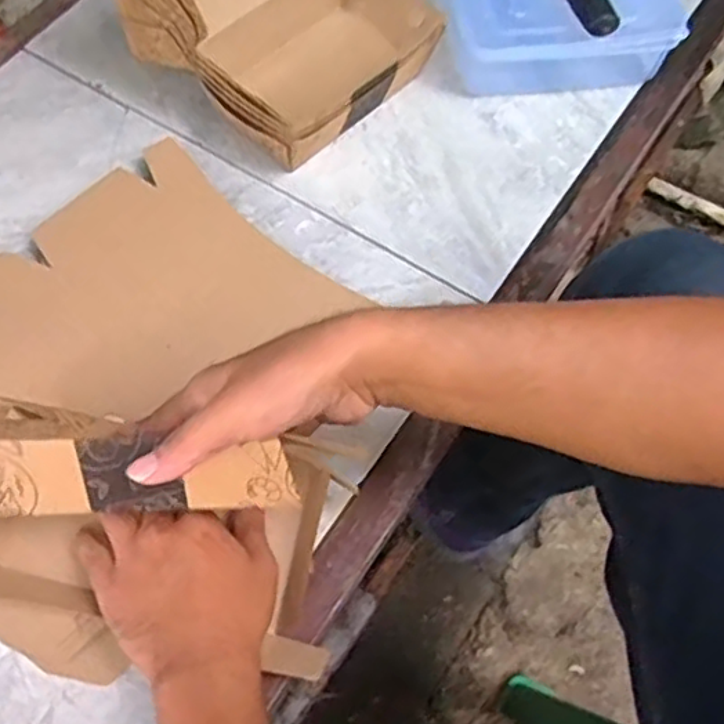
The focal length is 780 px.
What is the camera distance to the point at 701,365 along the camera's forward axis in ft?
1.249

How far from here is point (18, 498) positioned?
1.382 ft

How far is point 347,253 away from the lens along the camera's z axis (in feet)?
2.078

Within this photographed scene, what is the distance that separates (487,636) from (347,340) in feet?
2.749

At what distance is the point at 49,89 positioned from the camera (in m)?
0.693

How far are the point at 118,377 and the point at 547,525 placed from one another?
0.778 metres

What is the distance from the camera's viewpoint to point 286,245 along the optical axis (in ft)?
2.066

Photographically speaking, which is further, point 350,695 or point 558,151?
point 350,695

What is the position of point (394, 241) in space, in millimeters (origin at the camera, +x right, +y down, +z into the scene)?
(24, -97, 640)

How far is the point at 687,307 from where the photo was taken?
0.400 metres

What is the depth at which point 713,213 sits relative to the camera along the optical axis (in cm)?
149.9

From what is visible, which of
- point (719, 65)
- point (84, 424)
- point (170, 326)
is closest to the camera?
point (84, 424)

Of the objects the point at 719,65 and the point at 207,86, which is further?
the point at 719,65

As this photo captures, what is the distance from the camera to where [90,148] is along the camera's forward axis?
66.3cm

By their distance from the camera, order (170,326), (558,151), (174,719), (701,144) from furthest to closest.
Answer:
(701,144), (558,151), (170,326), (174,719)

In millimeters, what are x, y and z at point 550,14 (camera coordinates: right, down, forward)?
(162, -303, 712)

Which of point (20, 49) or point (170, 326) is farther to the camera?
point (20, 49)

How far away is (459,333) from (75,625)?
0.986ft

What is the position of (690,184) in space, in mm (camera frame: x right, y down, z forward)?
(626, -341, 1588)

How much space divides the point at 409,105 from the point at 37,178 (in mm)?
331

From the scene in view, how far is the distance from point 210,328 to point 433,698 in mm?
708

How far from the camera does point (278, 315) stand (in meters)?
0.598

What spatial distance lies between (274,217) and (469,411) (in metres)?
0.300
